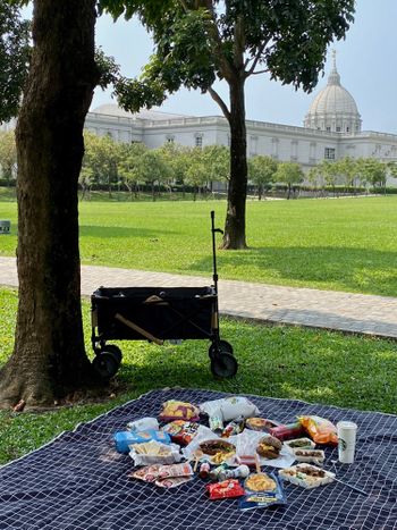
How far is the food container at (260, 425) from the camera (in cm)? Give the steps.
Endpoints: (246, 420), (279, 425)
True size ≈ 20.8 cm
Apparent size = sqrt((279 - 246)^2 + (425 - 420)^2) = 33 px
Focal length ≈ 700 px
Depth = focal length * true size / apparent size = 700 * 20.8 / 33 = 441.2 cm
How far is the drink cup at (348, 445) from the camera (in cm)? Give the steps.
Endpoints: (346, 421), (346, 464)
True size ≈ 23.9 cm
Apparent size = 464 - 421 = 43 px
Depth = focal length * true size / apparent size = 700 * 23.9 / 43 = 389.1 cm
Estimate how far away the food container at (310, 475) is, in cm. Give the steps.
Endpoints: (278, 472), (335, 479)
True size ≈ 29.9 cm
Apparent size = sqrt((335 - 278)^2 + (479 - 472)^2) = 57 px
Depth = focal length * true size / apparent size = 700 * 29.9 / 57 = 367.2 cm
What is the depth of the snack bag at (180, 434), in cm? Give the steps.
Endpoints: (162, 429), (198, 429)
True size ≈ 21.6 cm
Apparent size = 198 - 162 = 36 px
Depth = focal length * true size / apparent size = 700 * 21.6 / 36 = 420.0 cm
